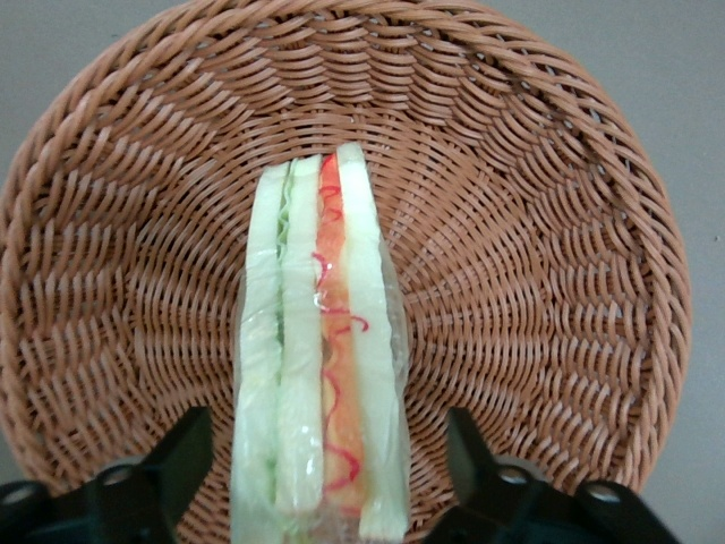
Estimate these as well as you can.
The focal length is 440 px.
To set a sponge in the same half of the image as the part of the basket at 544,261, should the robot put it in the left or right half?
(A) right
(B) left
(A) right
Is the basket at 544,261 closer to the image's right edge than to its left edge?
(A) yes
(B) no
(A) yes
